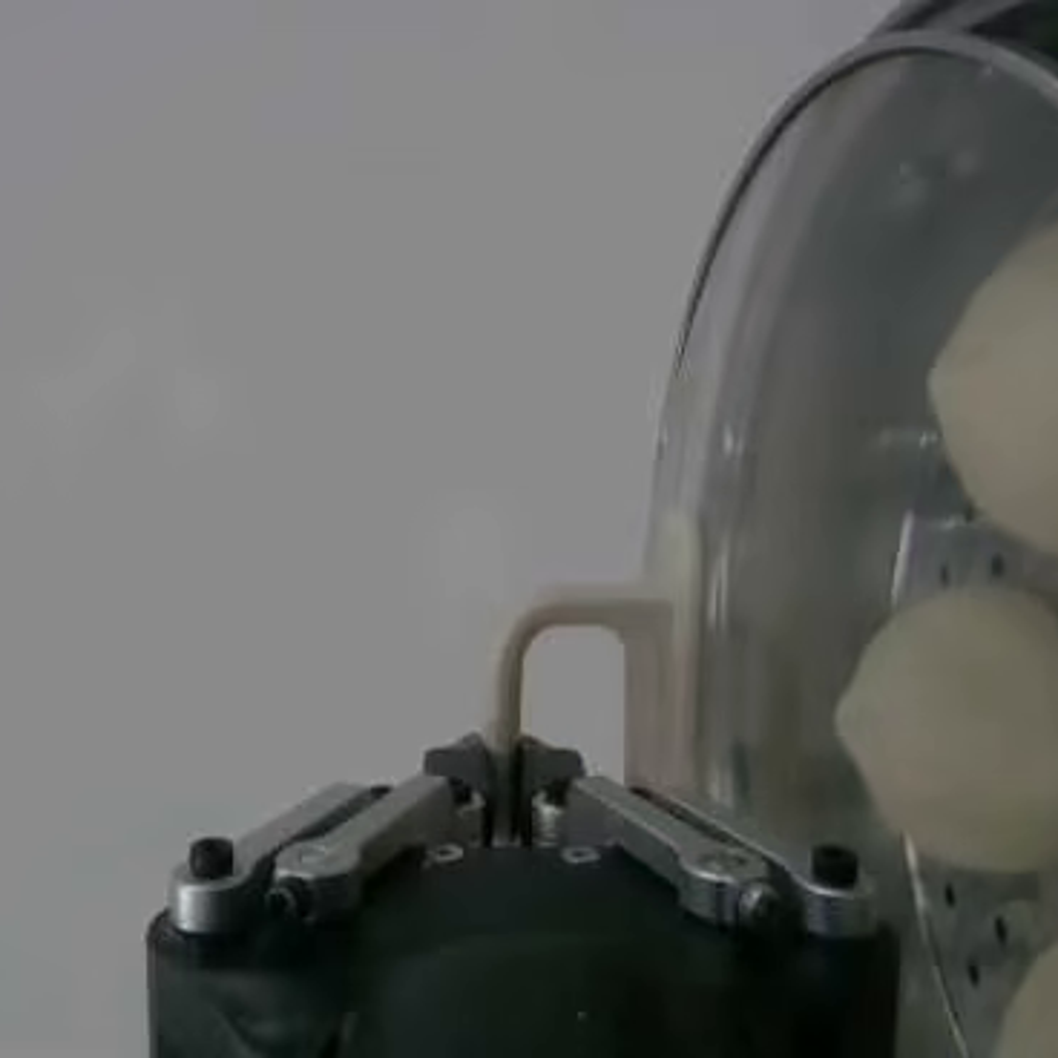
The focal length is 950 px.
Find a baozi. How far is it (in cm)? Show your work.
Pixel: (967, 725)
Endpoints: (966, 587), (966, 866)
Size in the image = 866 - 587 = 279 px
True size ≈ 7.2 cm
Distance from the camera = focal length × true size / size in the image = 950 × 7.2 / 279 = 24.5 cm
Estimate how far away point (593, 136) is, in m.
0.523
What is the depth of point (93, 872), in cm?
52.2
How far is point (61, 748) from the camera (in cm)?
52.5
